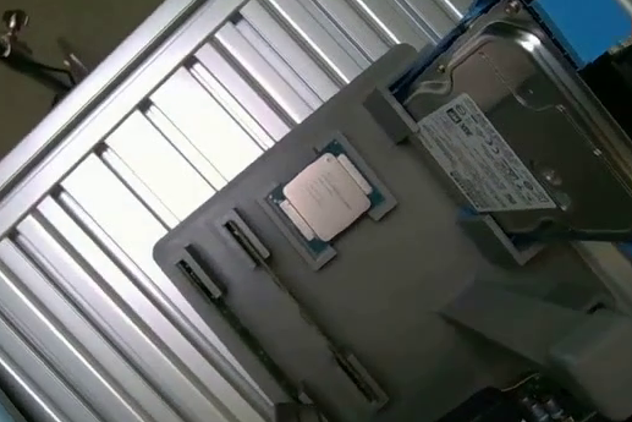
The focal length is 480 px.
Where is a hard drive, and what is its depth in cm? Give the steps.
Pixel: (504, 146)
Edge pixels: (451, 47), (600, 239)
Span in the image = √((600 - 451)² + (239 - 47)²) = 243 px
Actual span ≈ 9.8 cm
Depth = focal length · actual span / span in the image = 480 · 9.8 / 243 = 19.4 cm
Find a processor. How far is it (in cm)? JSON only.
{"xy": [325, 197], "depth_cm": 28.4}
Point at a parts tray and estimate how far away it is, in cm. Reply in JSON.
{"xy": [441, 292], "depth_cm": 29.8}
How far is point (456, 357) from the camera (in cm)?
29.9
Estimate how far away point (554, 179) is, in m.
0.19
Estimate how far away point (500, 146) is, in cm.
20.4
